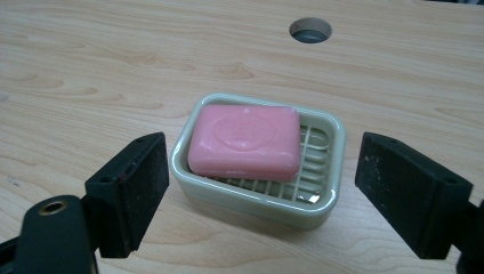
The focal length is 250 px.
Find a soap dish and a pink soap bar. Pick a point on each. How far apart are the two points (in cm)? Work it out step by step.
Soap dish: at (296, 202), depth ~ 16.1 cm
Pink soap bar: at (244, 145), depth ~ 17.0 cm
Difference across the image ~ 5.0 cm
Depth difference = 17.0 - 16.1 = 0.9 cm
Straight-line distance = sqrt(difference across the image**2 + depth difference**2) = sqrt(5.0**2 + 0.9**2) = 5.1 cm
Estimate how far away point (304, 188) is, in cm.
17.7
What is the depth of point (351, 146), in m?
0.21
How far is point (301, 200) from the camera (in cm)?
17.3
